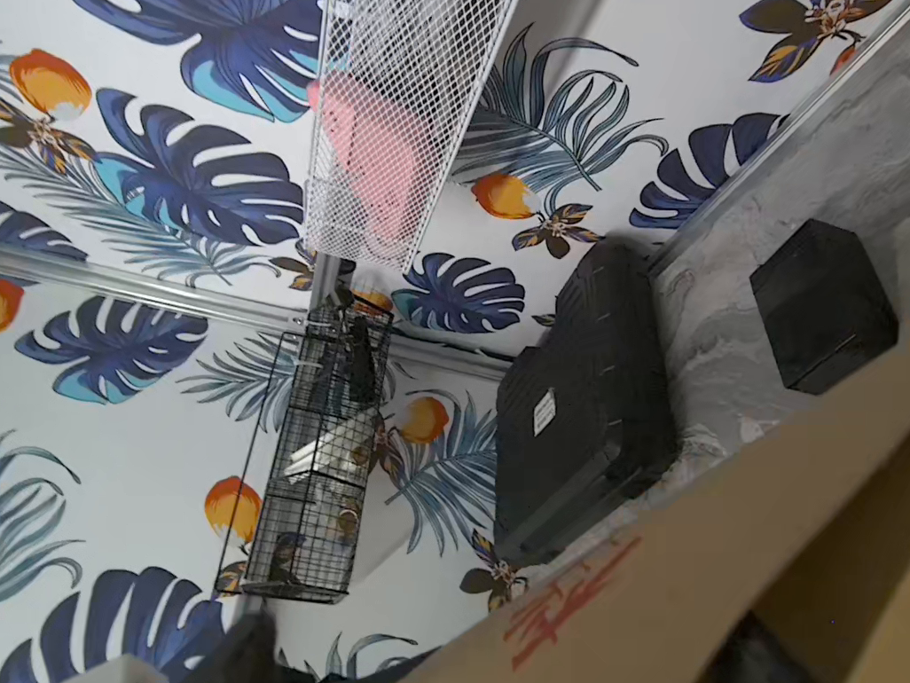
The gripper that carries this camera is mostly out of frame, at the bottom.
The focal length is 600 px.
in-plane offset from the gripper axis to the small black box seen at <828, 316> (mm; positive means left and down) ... [-224, 99]
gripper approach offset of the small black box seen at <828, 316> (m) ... 0.30
